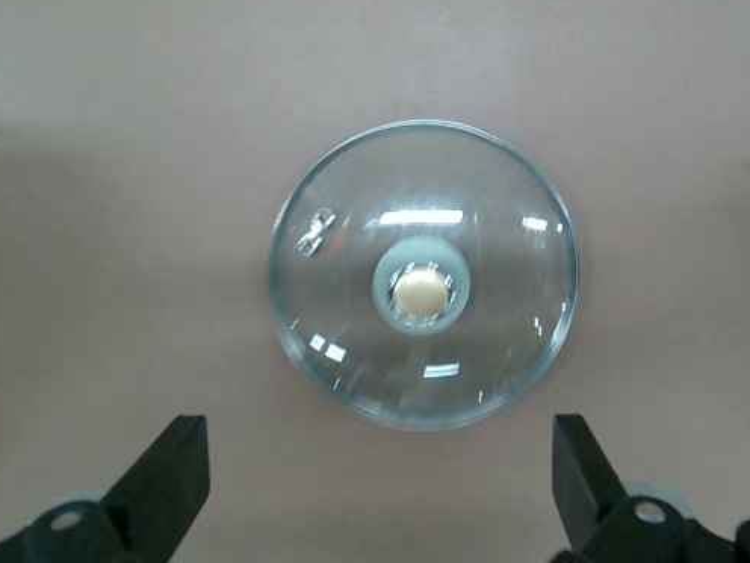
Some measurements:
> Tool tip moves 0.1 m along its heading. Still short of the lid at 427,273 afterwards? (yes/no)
yes
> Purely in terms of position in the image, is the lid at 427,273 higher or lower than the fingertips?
higher
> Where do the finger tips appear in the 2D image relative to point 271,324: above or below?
below
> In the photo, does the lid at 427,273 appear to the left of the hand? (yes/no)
no
